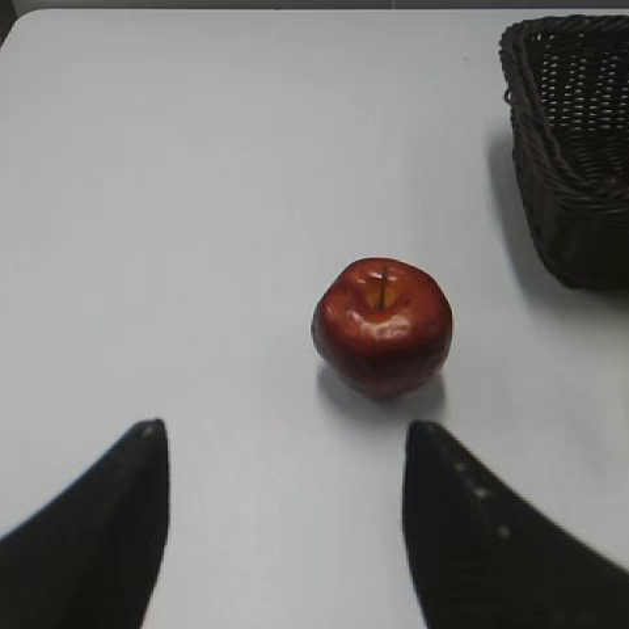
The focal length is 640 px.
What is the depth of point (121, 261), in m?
0.456
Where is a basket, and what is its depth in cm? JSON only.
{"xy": [592, 79], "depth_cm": 48.3}
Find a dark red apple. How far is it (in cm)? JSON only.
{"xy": [383, 317], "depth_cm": 33.5}
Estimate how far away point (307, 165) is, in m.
0.519
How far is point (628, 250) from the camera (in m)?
0.383
